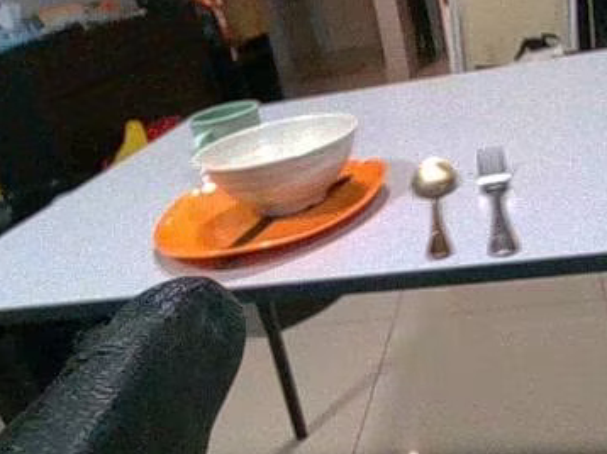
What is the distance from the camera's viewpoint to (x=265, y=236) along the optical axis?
0.58 m

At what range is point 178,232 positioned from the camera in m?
0.63

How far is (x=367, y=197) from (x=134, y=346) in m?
0.53

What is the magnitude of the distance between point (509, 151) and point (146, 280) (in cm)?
34.8

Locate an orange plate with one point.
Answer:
(189, 226)

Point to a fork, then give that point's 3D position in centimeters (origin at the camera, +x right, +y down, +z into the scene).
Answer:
(495, 190), at (15.9, -3.0, 55.9)

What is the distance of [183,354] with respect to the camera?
0.272 ft

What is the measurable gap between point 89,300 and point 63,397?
527 mm

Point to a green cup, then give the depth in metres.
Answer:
[226, 122], 0.755 metres

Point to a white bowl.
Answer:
(275, 158)

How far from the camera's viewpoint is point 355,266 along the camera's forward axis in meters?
0.50

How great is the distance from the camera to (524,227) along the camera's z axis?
49.0 cm

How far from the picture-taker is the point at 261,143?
0.69 m

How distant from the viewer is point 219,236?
1.986 ft

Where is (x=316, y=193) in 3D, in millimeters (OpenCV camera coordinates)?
(12, -28, 605)

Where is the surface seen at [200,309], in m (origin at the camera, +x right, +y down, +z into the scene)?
(-0.013, 0.011, 0.090)

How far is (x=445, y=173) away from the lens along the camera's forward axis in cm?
60.0
